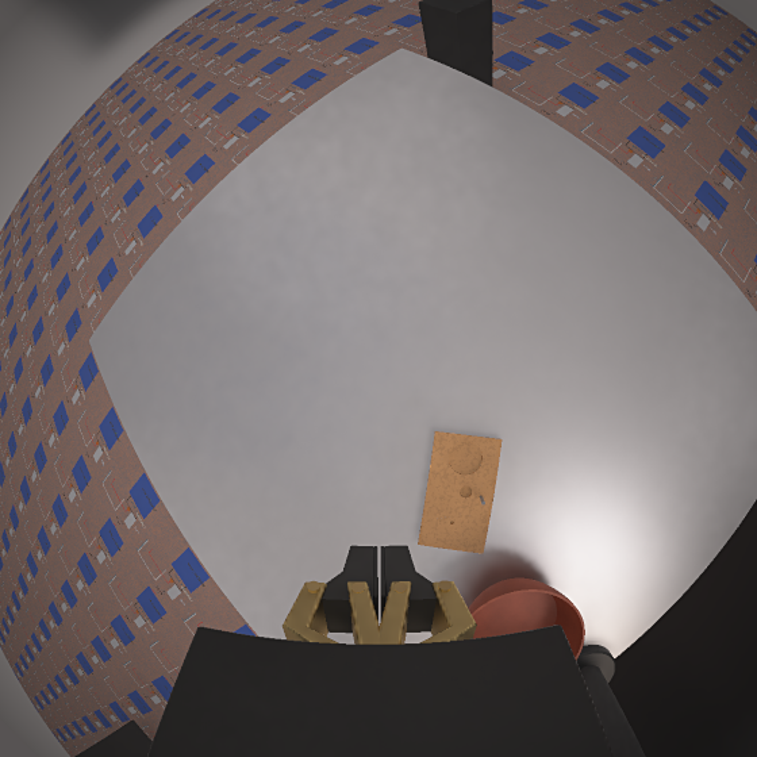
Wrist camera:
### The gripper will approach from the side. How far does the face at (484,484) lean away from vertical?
90°.

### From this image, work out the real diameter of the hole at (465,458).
4cm.

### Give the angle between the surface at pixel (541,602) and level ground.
0°.

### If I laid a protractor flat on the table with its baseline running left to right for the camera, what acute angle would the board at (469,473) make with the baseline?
82°.

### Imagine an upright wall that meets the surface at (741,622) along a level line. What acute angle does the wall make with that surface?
0°.

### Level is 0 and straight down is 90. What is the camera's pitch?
75°.

